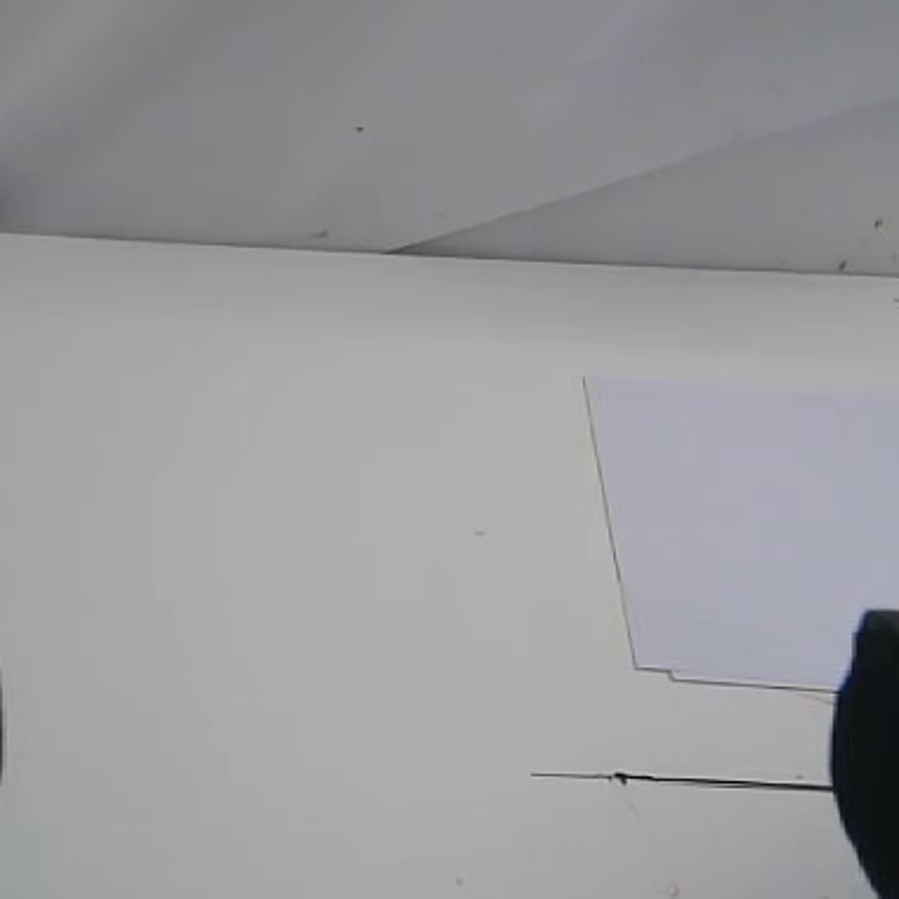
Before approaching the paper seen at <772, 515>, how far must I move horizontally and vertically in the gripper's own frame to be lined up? right: 5.9 inches / down: 5.2 inches
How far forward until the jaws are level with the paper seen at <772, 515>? about 13.6 inches
